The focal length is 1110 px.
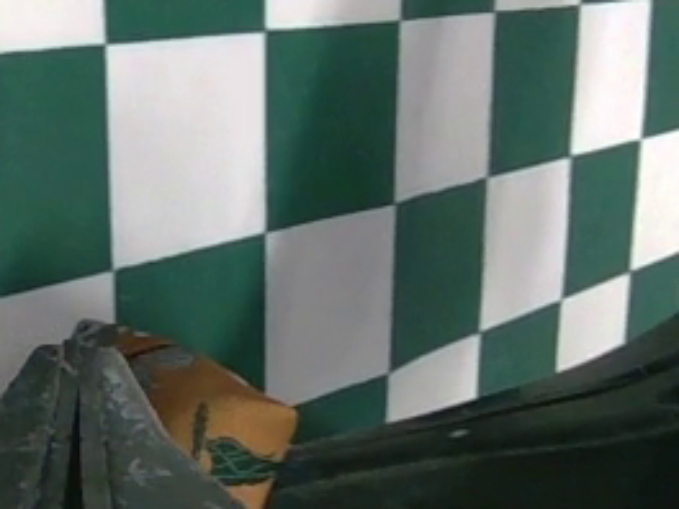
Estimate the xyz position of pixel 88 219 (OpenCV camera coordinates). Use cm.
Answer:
(-4.1, -0.6, 17.5)

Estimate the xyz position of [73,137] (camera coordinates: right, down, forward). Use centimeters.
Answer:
(-4.2, -1.8, 17.0)

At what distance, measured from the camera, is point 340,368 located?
0.769 ft

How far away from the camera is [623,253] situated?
326 mm

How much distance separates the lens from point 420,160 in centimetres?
24.3

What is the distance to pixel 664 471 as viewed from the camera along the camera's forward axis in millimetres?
186

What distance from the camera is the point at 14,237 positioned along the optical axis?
0.16 m

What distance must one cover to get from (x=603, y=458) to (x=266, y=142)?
0.253 ft

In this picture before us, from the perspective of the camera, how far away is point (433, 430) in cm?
19.4

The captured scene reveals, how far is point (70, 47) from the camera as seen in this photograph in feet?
0.55

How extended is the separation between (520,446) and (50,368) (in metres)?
0.09

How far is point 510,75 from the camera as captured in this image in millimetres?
266

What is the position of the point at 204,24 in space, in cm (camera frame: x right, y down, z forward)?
(-2.3, -3.9, 18.8)

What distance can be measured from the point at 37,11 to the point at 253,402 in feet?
0.22

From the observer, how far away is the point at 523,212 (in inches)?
11.06
